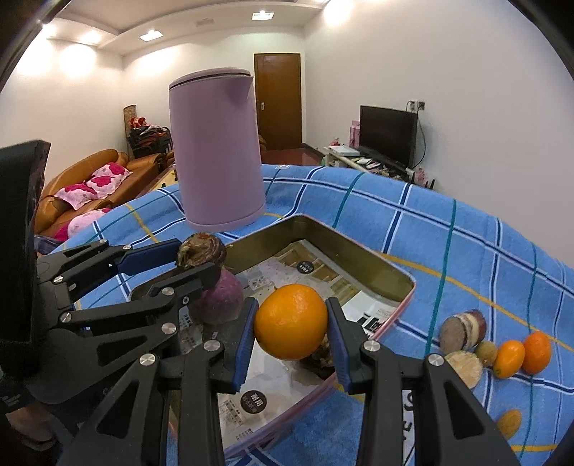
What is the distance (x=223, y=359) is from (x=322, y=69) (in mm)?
3761

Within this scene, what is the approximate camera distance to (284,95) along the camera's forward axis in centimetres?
345.1

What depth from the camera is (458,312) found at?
17.0 cm

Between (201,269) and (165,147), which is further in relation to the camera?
(165,147)

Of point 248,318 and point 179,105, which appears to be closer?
point 248,318

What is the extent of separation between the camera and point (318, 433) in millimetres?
106

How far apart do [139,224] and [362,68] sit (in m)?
2.55

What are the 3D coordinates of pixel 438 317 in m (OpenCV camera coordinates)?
(0.146, 0.070, 0.172)

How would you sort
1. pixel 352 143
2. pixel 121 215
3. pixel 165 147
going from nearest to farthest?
pixel 121 215 < pixel 352 143 < pixel 165 147

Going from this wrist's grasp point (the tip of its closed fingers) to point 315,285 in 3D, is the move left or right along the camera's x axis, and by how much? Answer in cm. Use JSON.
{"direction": "right", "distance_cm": 2.5}

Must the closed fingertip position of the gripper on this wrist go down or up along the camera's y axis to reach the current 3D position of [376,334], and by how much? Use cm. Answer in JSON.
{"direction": "down", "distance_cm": 1.9}

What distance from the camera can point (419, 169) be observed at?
1.32m

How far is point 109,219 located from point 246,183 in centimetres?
26.5

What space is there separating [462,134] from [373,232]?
1.38m

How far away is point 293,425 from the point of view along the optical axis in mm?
113

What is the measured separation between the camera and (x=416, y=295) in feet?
0.65

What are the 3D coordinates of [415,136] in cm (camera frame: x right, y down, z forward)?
(92.0, -80.2, 125.9)

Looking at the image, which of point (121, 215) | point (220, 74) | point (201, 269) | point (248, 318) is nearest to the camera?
point (248, 318)

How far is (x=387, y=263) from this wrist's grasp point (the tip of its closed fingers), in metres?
0.10

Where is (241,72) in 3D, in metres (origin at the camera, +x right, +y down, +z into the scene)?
(-0.060, -0.221, 0.210)

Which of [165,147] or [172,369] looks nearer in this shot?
[172,369]

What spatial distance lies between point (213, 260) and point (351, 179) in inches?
9.77

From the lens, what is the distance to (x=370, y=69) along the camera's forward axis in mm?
1573

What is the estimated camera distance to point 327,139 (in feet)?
9.84

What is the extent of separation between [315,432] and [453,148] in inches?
63.55

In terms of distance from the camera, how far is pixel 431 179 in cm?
125.2

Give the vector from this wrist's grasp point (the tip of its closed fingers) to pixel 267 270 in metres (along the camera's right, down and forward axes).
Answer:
(-0.025, -0.011, 0.107)
